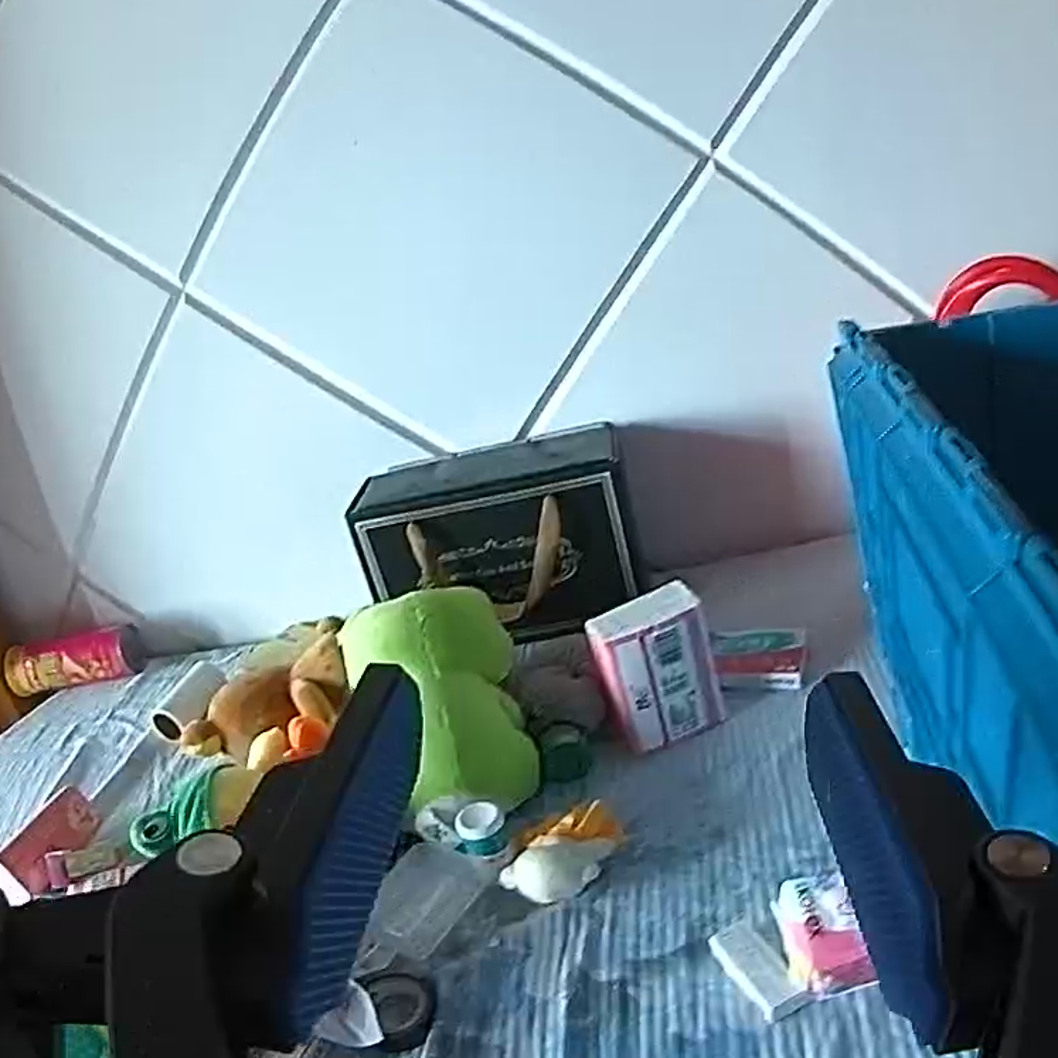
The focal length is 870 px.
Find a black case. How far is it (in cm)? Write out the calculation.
Position in the image: (499, 545)
Edge pixels: (365, 579), (630, 525)
Span in the image = sqrt((630 - 365)^2 + (579 - 525)^2) = 270 px
Physical span ≈ 27.8 cm
Depth = focal length * physical span / span in the image = 870 * 27.8 / 270 = 89.6 cm
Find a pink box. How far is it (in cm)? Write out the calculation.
Position in the image: (656, 664)
Edge pixels: (602, 690), (711, 648)
Span in the image = sqrt((711 - 602)^2 + (690 - 648)^2) = 117 px
Physical span ≈ 9.4 cm
Depth = focal length * physical span / span in the image = 870 * 9.4 / 117 = 69.9 cm
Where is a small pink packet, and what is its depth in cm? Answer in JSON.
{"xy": [820, 921], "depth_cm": 44.4}
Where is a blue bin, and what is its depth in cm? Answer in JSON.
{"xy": [1031, 638], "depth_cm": 25.9}
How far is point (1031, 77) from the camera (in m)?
0.824
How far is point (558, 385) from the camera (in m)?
0.940
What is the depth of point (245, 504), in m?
0.981
